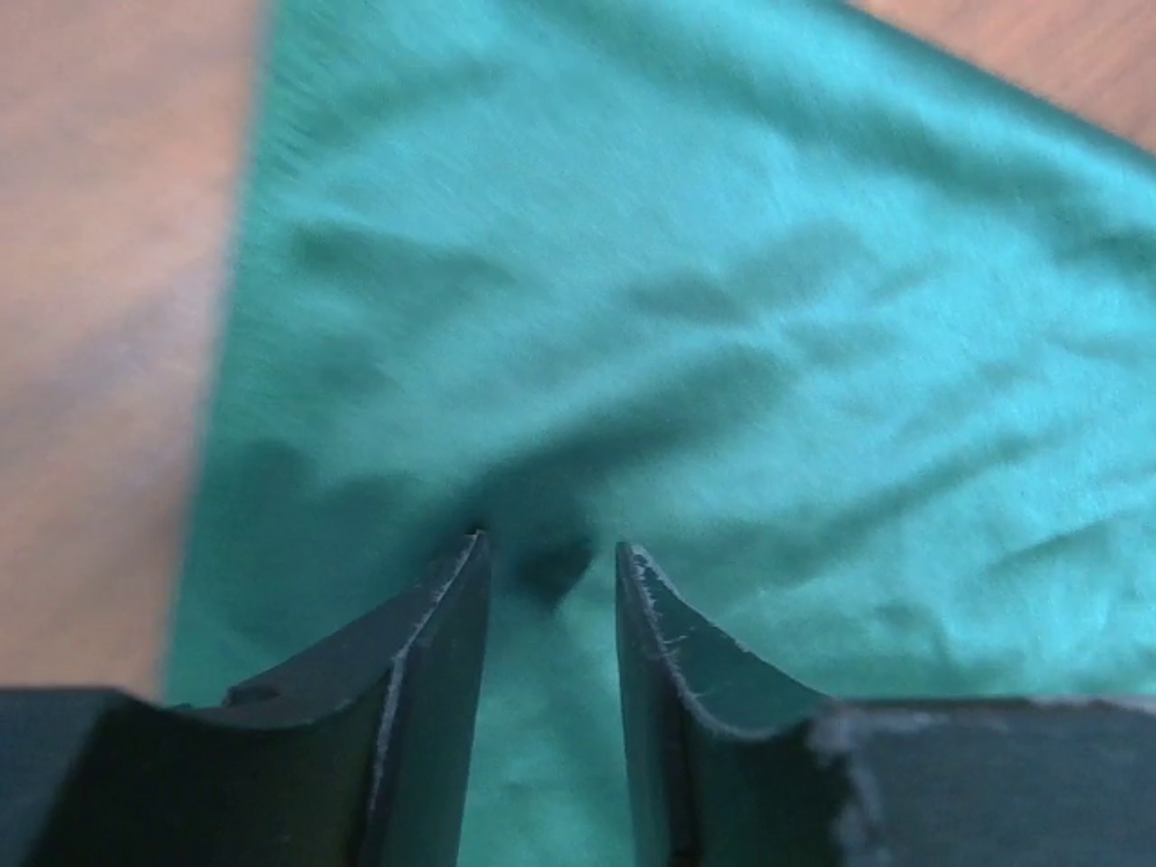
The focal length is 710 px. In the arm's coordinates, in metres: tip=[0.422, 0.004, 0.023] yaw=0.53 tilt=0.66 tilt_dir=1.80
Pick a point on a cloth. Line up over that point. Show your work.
Cloth: at (741, 288)
Where the gripper would land: (541, 538)
Error right in the image: about 0.045 m
Error up in the image: about 0.056 m
Image right, in the arm's axes = (cos(yaw), sin(yaw)) = (cos(0.53), sin(0.53)) = (0.863, 0.506)
Image up, in the arm's axes = (-sin(yaw), cos(yaw)) = (-0.506, 0.863)
Move = error right * image right + error up * image up = 0.045 * (0.863, 0.506) + 0.056 * (-0.506, 0.863) = (0.010, 0.071) m
Goal = tip + move = (0.422, 0.004) + (0.010, 0.071) = (0.432, 0.075) m
Length of the move = sqrt(0.010^2 + 0.071^2) = 0.072 m
Lined up before the move (within 0.02 m)? 0.072 >= 0.02, so no
